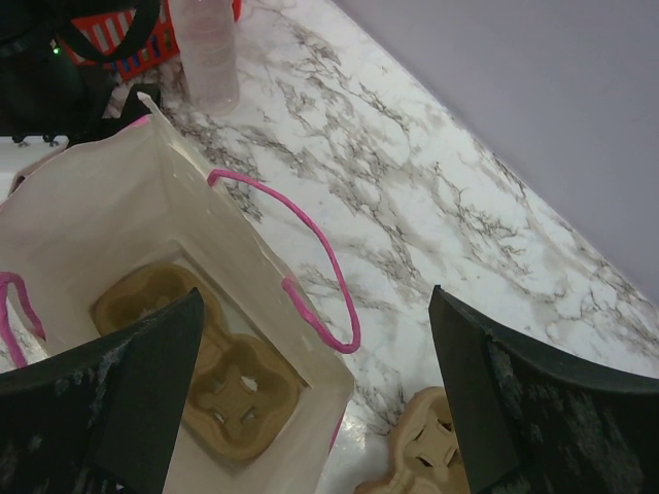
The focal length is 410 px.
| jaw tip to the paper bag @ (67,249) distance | 219 mm |
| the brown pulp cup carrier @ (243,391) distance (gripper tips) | 318 mm |
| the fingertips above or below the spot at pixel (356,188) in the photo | below |
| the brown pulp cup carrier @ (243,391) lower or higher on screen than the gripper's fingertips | lower |
